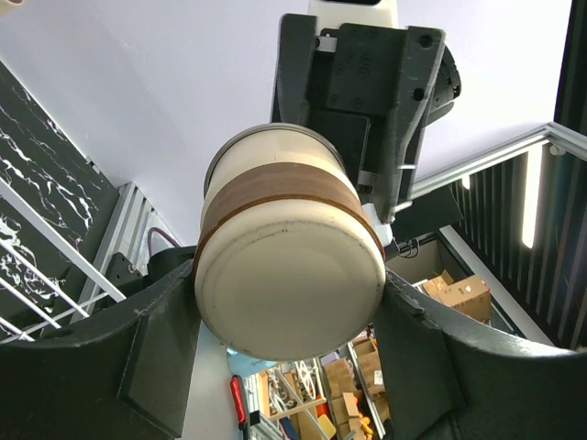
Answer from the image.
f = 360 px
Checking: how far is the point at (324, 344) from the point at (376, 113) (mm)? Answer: Approximately 143 mm
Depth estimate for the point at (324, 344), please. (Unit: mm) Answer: Approximately 127 mm
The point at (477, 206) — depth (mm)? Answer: Approximately 4046 mm
